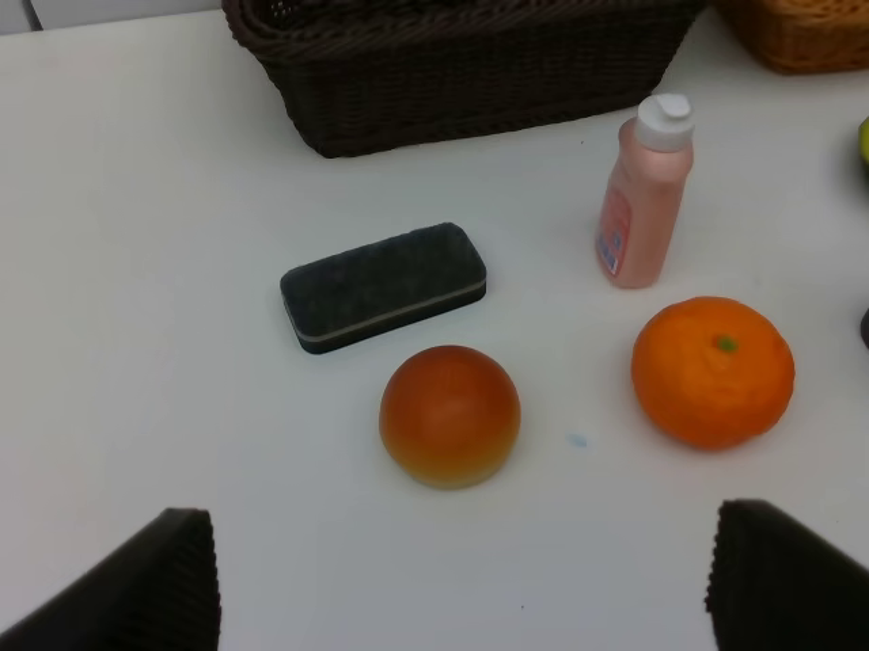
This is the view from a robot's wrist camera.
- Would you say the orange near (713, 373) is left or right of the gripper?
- Should be right.
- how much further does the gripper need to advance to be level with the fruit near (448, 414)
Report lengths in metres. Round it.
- It's 0.20 m.
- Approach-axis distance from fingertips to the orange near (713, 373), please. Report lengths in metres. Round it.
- The orange near (713, 373): 0.21 m.
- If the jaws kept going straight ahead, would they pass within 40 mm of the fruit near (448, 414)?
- No
